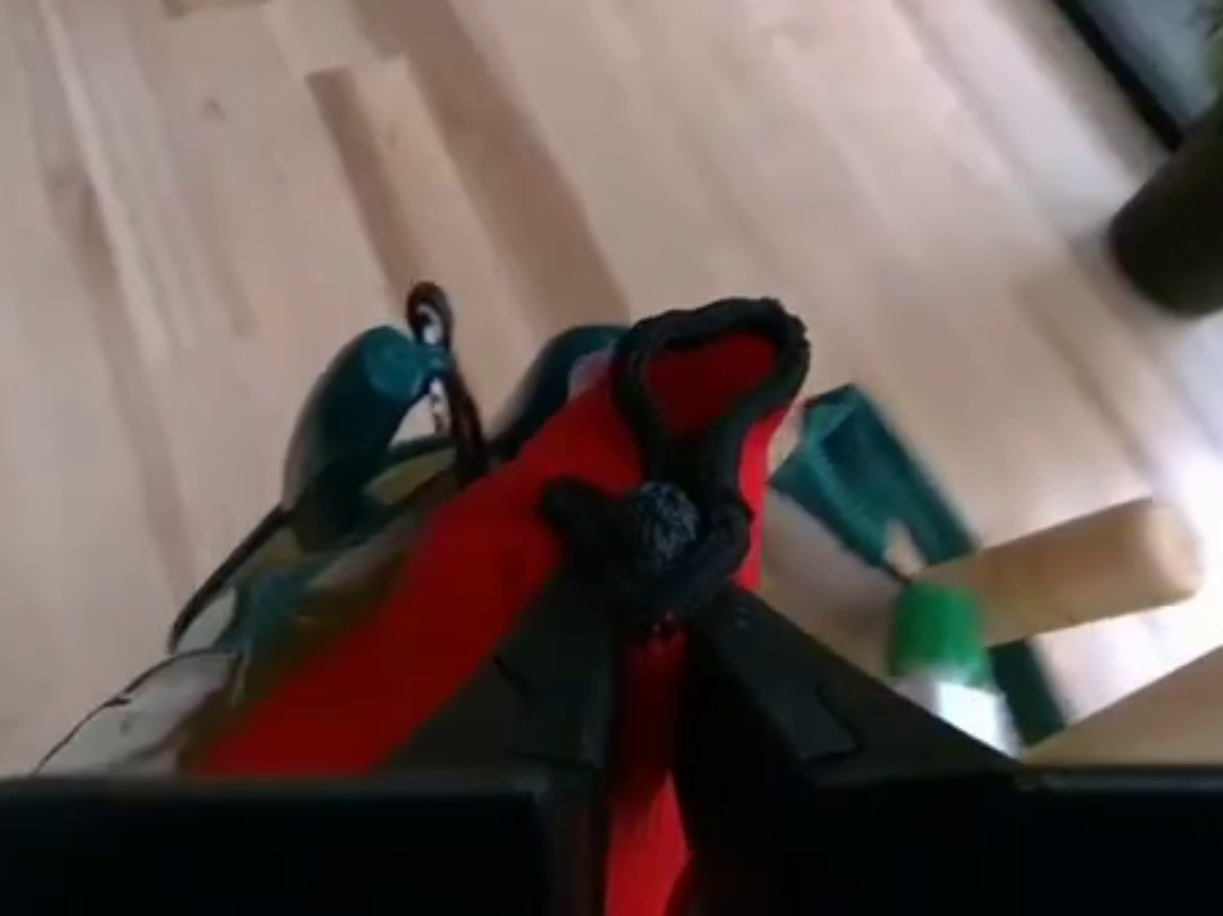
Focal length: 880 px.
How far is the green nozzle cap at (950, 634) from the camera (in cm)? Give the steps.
Real size ≈ 1.3 cm
Endpoints: (895, 627), (981, 639)
Apparent size = √((981 - 895)² + (639 - 627)²) = 87 px
Depth = focal length · real size / apparent size = 880 · 1.3 / 87 = 13.1 cm
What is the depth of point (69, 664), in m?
0.26
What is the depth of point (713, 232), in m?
0.38
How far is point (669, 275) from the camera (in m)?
0.36
